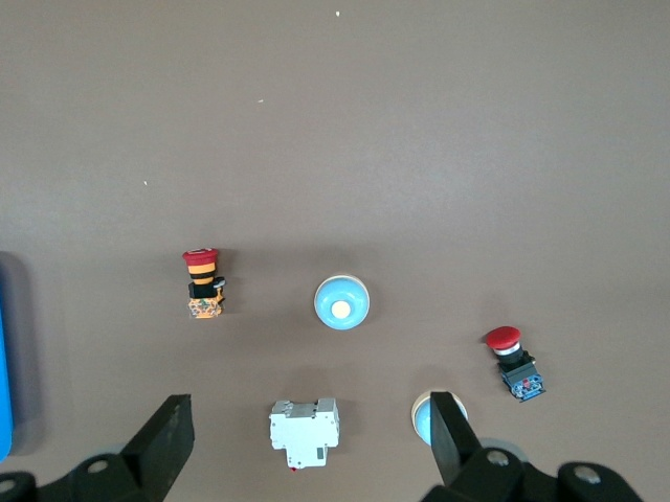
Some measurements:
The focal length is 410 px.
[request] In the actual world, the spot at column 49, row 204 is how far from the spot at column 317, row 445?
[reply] 43.0 cm
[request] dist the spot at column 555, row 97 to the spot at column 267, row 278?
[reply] 38.2 cm
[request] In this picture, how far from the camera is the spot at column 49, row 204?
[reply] 48.6 cm
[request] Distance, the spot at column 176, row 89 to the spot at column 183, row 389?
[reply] 36.1 cm
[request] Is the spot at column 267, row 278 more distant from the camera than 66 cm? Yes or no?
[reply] No
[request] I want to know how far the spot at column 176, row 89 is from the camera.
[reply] 46.3 cm
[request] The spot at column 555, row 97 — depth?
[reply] 44.0 cm
